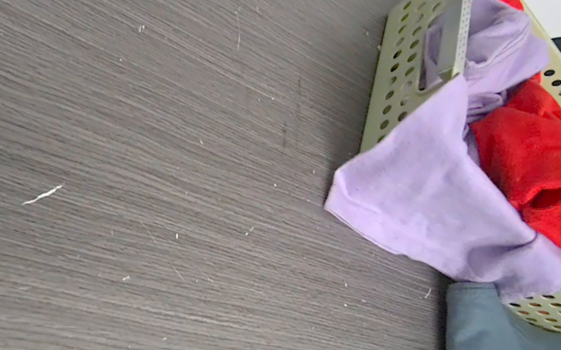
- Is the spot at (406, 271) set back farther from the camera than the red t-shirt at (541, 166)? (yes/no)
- Yes
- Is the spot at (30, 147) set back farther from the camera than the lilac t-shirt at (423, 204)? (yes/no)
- No
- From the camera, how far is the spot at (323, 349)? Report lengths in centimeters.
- 34.4cm
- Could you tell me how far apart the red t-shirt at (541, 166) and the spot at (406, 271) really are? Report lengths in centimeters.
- 11.9cm
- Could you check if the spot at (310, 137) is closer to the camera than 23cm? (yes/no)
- No
